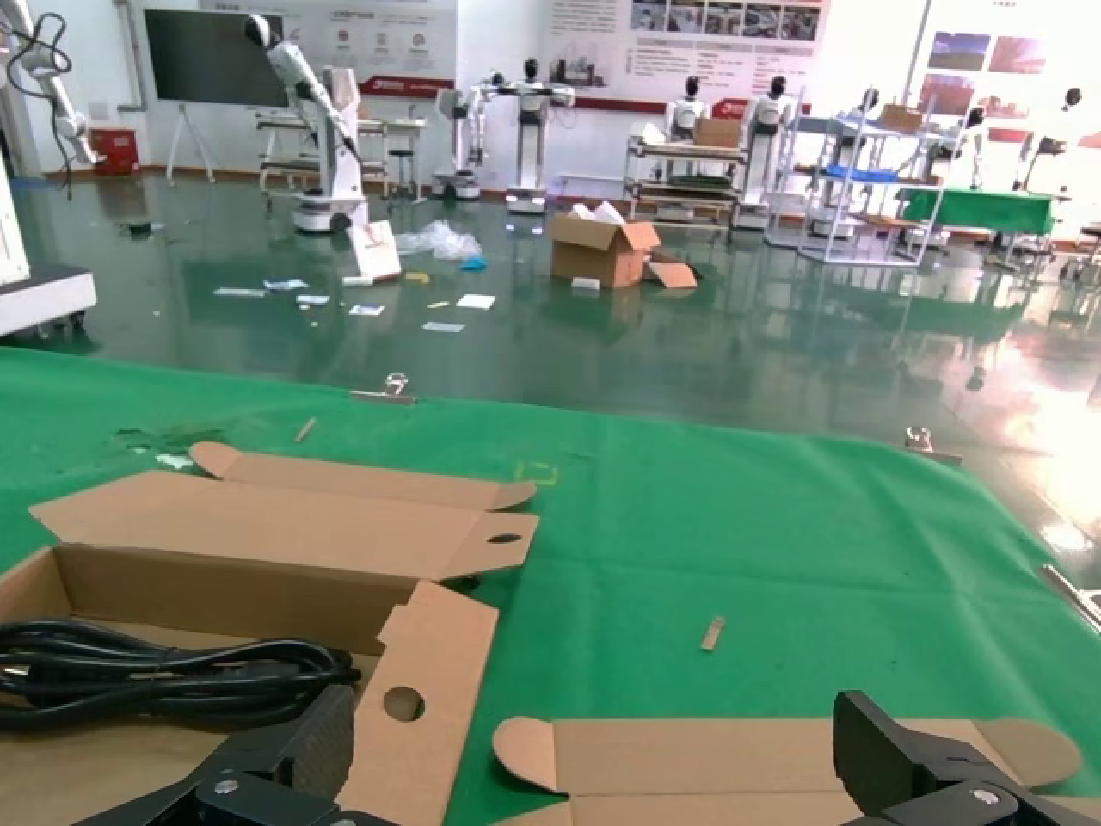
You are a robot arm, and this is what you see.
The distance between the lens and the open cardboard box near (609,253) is 3798 millimeters.
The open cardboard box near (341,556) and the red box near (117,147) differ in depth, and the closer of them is the open cardboard box.
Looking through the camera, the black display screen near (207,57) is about 4461 millimeters away.
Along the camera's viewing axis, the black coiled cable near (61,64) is 2276 millimeters out.
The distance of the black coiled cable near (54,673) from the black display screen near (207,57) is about 5268 millimeters.
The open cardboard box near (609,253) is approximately 322 millimeters in width.
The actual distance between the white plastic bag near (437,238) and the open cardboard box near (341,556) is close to 4179 millimeters.
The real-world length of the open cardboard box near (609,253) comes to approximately 530 millimeters.
